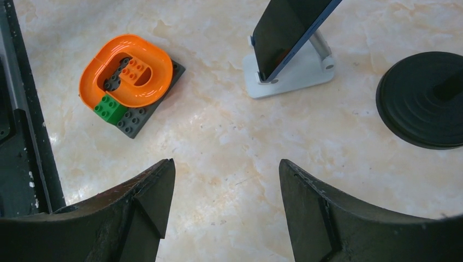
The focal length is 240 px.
<question>By how much should the gripper move forward to bring its tips level with the white holder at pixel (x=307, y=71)?</question>
<answer>Along the tool axis, the white holder sits beyond the tool tip by 17.4 centimeters.</answer>
<question>Is the phone within a radius of 6 centimeters around the gripper fingertips? Write 1 for yes and 0 for no.</question>
<answer>0</answer>
<question>Is the white holder leftwards compared to the claw? Write 1 for yes and 0 for no.</question>
<answer>0</answer>
